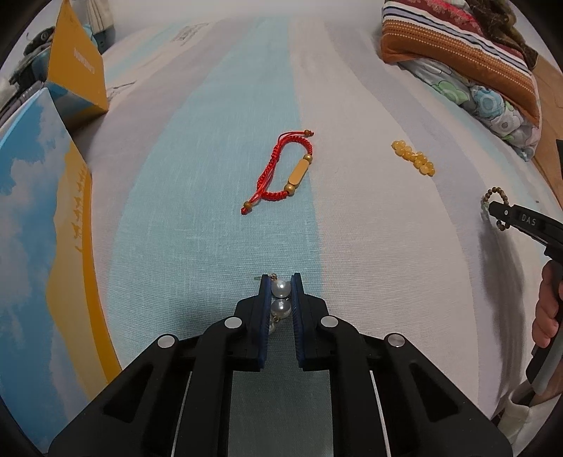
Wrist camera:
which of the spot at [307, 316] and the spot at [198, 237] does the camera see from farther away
The more distant is the spot at [198, 237].

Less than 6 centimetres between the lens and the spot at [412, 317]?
No

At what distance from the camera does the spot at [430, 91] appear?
I'd say 44.5 centimetres.

